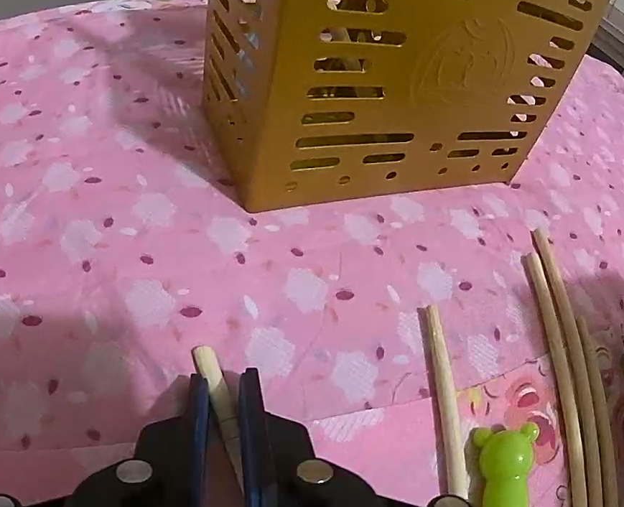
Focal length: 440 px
In this photo, does the green bear-shaped utensil at (502, 482) lie less than 200 mm from the point the shot was taken from?
yes

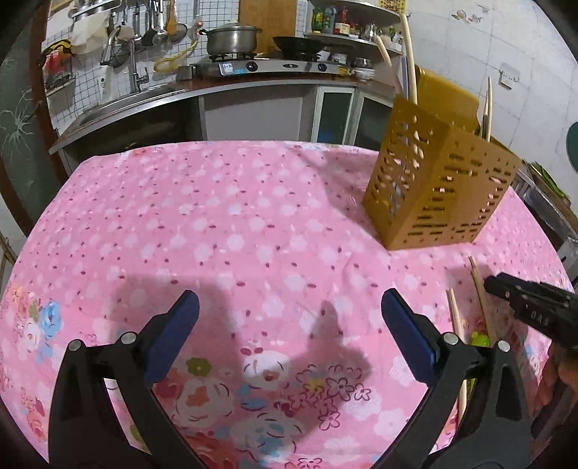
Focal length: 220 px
In this photo, does the pink flowered tablecloth at (235, 235) lie less than 89 mm from the point the shot was taken from?
no

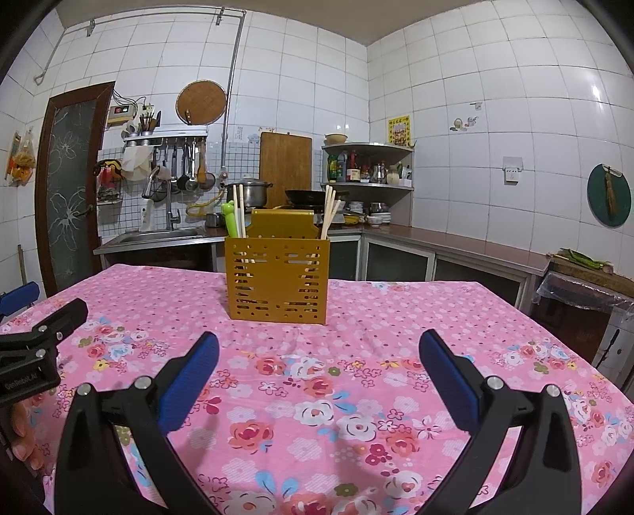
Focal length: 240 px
In this photo, does the green utensil at (229, 220) lie less than 100 mm from the point the shot was taken from?
no

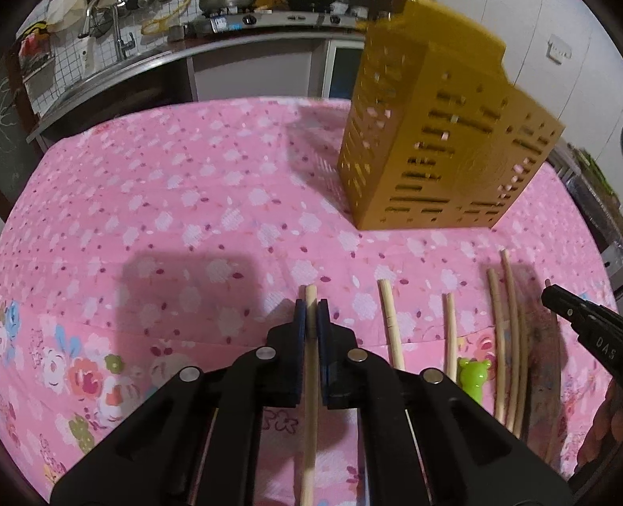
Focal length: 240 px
In this photo, does the pink floral tablecloth at (173, 201) lie less than 280 mm from the point the shot was taken from?
yes

